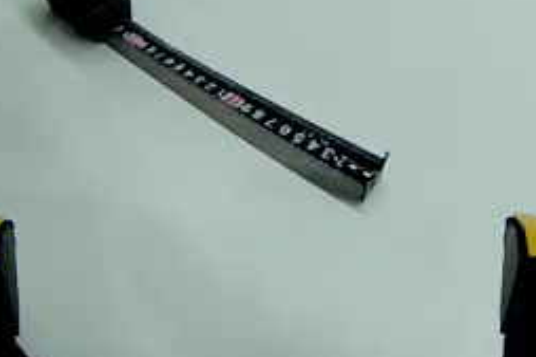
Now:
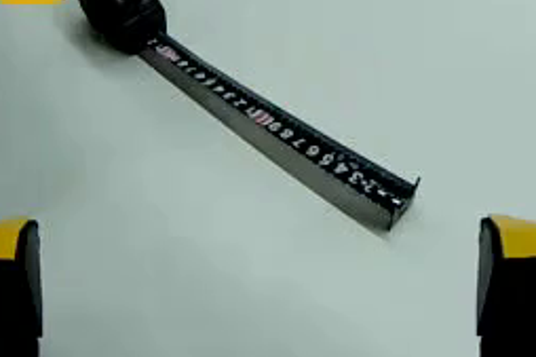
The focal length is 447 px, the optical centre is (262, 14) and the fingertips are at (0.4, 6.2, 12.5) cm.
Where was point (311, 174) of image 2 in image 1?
[283, 151]
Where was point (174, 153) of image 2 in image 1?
[145, 135]
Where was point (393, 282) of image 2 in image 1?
[366, 253]
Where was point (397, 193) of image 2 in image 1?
[368, 166]
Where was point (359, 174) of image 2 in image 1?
[331, 150]
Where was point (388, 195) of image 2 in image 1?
[360, 168]
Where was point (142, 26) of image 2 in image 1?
[109, 14]
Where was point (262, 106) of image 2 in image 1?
[232, 89]
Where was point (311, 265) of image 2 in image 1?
[290, 238]
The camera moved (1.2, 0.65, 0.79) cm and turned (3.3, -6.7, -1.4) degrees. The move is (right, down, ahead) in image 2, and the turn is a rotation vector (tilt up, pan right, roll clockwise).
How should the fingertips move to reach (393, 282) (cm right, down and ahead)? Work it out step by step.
Match in image 1: (366, 253)
Lens distortion: too large to triangulate
Depth by eye ≈ 18.0 cm
Right of the camera ≈ 6.3 cm
Down from the camera ≈ 12.8 cm
Offset = (right, down, depth) − fingertips = (6.3, 12.8, 18.0) − (0.4, 6.2, 12.5) = (5.9, 6.6, 5.5) cm
Would closing now pinch that exact spot? no
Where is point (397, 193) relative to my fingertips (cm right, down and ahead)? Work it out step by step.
Match in image 1: (368, 166)
Lens distortion: too large to triangulate
Depth by eye ≈ 20.5 cm
Right of the camera ≈ 6.8 cm
Down from the camera ≈ 9.0 cm
Offset = (right, down, depth) − fingertips = (6.8, 9.0, 20.5) − (0.4, 6.2, 12.5) = (6.4, 2.8, 8.0) cm
Would closing now pinch that exact spot? no
